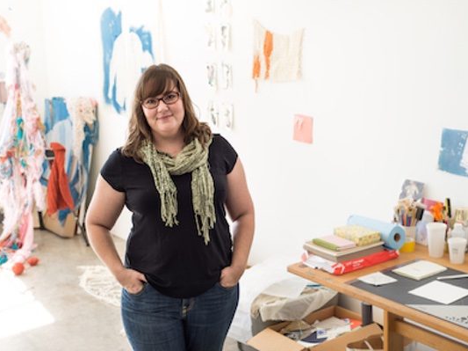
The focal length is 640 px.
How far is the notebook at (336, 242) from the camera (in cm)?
236.7
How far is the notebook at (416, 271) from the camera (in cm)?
227.5
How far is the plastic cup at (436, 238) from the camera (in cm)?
240.7
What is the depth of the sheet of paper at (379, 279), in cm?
221.7
